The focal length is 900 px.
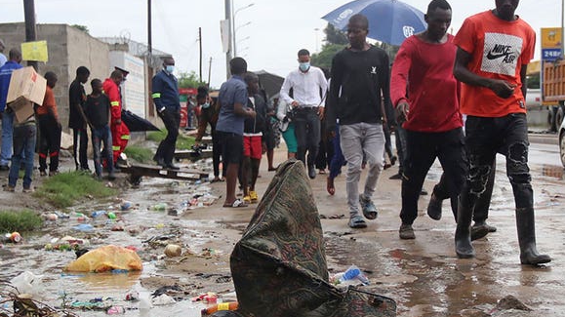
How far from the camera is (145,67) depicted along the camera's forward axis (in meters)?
35.9

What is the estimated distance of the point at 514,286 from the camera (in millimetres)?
5114

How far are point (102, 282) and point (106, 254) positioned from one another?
518 millimetres

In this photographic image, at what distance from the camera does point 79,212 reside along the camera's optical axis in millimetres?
10726

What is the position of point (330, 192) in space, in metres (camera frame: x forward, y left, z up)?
(10.80, -0.57, -0.41)

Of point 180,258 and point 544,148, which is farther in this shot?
point 544,148

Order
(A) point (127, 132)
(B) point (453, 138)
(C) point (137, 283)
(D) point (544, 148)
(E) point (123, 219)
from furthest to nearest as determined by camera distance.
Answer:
(D) point (544, 148), (A) point (127, 132), (E) point (123, 219), (B) point (453, 138), (C) point (137, 283)

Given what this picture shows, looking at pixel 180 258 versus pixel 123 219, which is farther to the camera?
pixel 123 219

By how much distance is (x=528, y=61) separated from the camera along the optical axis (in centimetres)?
619

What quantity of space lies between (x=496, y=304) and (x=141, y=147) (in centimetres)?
2036

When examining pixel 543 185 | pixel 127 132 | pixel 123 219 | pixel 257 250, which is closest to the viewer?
pixel 257 250

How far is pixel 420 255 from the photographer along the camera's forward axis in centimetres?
645

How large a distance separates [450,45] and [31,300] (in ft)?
13.5

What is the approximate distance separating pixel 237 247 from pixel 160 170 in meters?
10.4

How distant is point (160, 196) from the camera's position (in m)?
13.0

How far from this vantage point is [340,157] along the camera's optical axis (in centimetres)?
1131

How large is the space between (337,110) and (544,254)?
2.81 meters

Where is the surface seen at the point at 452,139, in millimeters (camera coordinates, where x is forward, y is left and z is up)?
(7000, -1324, 145)

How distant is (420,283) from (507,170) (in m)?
1.15

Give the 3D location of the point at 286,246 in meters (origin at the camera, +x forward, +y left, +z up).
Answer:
(3.68, -0.02, -0.36)

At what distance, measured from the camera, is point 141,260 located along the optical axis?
6555 mm

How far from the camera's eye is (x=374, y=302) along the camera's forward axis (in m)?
3.77
